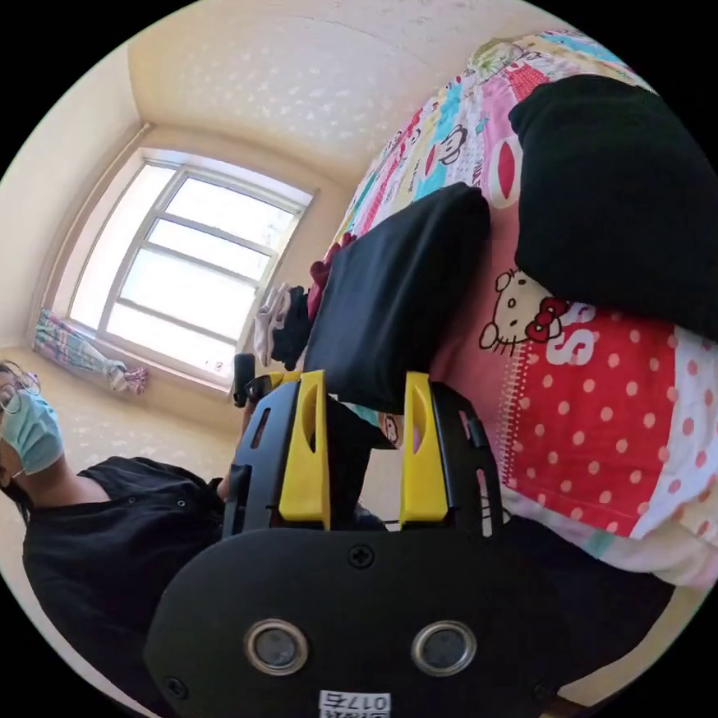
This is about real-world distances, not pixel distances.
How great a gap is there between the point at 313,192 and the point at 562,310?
2.56 metres

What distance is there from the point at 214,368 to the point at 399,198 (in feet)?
6.89

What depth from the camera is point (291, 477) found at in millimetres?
66

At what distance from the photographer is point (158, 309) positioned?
178.7cm

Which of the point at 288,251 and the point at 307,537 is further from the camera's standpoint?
the point at 288,251

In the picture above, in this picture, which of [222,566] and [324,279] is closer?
[222,566]

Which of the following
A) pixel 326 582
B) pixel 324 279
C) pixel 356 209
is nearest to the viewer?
pixel 326 582

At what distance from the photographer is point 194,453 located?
1.32 m

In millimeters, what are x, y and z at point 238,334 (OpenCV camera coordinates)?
(-1171, -251, 2089)

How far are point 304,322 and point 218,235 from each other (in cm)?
185.4

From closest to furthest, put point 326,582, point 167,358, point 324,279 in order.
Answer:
point 326,582, point 324,279, point 167,358

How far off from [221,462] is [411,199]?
1822 millimetres

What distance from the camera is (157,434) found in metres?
1.31

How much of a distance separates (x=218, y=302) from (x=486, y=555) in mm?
2502

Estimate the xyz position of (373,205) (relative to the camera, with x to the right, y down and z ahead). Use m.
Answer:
(0.064, -0.718, 0.960)

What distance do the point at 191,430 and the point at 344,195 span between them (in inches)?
104.45

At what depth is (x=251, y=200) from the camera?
205.9 cm

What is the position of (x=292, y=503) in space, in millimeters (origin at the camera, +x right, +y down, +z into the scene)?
(-20, 42, 59)

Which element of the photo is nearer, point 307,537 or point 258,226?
point 307,537

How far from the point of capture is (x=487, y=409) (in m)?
0.20

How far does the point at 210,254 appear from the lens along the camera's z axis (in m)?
1.95

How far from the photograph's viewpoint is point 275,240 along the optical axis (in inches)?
86.14

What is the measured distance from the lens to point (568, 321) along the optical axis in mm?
152
